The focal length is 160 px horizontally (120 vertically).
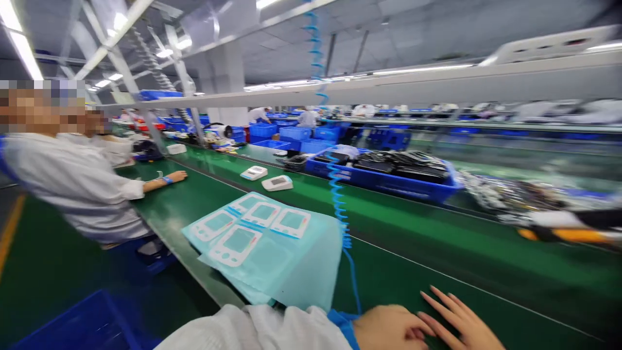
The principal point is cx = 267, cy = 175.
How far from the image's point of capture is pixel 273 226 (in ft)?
1.43

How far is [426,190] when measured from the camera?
614mm

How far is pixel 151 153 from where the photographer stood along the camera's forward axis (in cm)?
114.2

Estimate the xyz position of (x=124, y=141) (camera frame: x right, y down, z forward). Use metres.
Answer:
(-0.788, -0.252, 0.858)

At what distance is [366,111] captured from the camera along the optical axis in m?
3.95

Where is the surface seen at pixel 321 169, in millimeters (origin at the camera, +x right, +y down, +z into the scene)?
(292, -40, 839)

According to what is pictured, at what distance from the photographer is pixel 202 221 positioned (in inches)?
18.76

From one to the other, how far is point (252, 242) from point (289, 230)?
106 millimetres

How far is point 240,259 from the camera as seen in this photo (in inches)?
13.77

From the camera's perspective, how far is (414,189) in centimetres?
62.8

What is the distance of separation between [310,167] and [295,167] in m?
0.09

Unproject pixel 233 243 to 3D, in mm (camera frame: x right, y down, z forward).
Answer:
(-86, 225, 387)

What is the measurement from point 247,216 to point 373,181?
58.5cm

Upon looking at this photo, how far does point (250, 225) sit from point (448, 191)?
767 millimetres

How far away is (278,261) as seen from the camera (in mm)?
340

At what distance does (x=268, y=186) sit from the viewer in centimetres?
72.2
